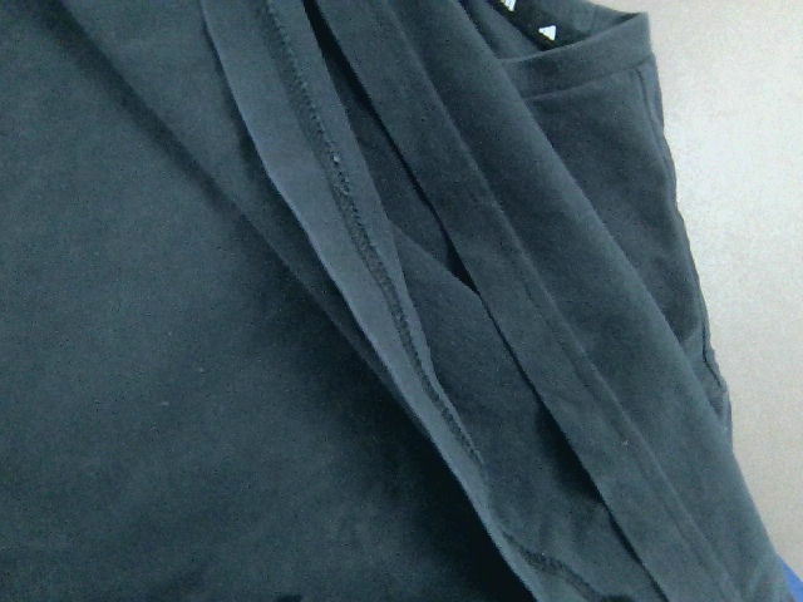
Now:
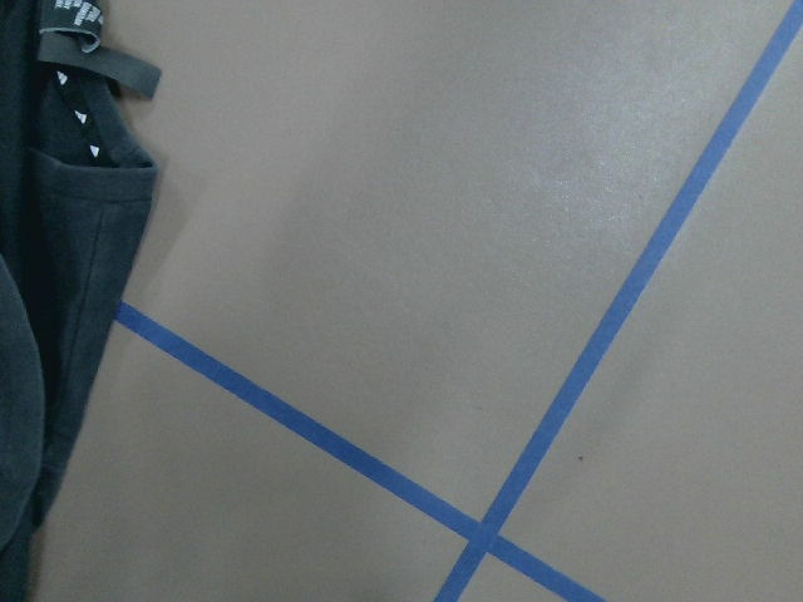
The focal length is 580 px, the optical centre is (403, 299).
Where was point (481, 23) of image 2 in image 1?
out of view
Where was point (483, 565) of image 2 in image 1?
out of view
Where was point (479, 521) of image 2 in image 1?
out of view
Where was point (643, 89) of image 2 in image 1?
out of view
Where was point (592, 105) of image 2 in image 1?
out of view
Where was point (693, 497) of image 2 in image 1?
out of view
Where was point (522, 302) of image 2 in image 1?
out of view
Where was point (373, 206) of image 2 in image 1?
out of view
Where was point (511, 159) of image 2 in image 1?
out of view
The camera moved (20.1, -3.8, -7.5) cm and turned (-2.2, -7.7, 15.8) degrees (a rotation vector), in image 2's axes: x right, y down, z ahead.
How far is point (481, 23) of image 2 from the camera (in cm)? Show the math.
Match in image 1: out of view, so can't triangulate
Estimated depth: about 29.7 cm
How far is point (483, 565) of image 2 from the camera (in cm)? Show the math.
Match in image 1: out of view, so can't triangulate
Estimated depth: about 27.8 cm
